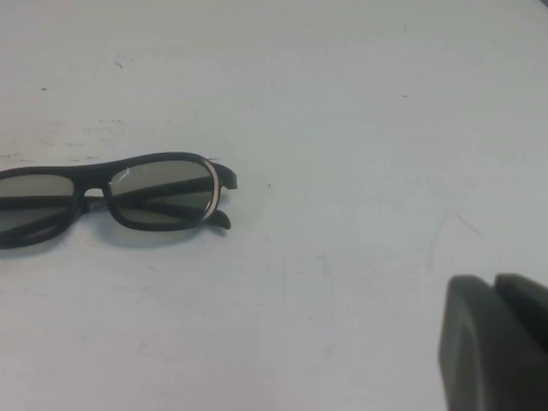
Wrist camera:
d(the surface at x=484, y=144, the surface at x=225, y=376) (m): 0.223
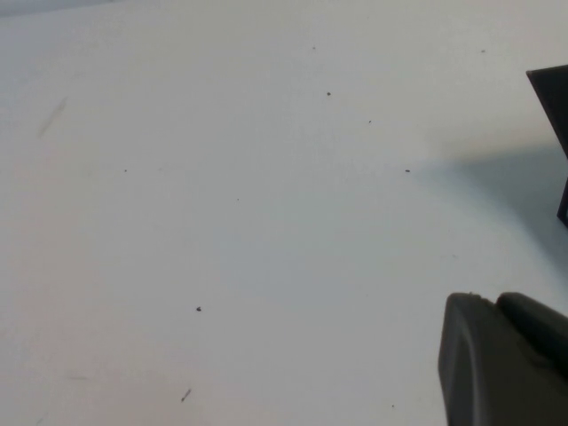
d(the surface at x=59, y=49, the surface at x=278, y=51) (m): 0.215
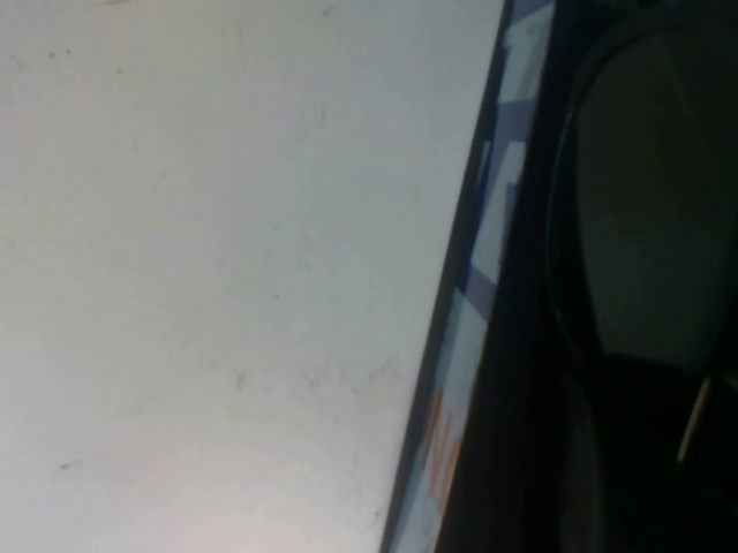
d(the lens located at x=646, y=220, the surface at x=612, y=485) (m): 0.077
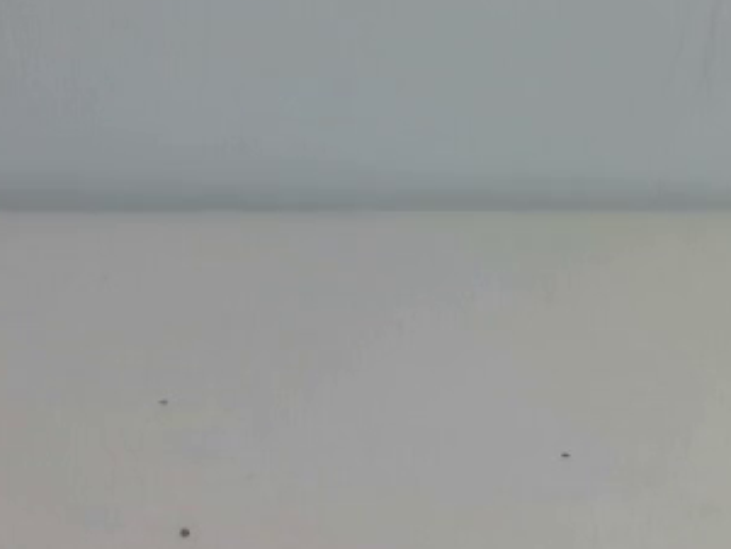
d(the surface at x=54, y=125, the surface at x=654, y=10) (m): 0.286
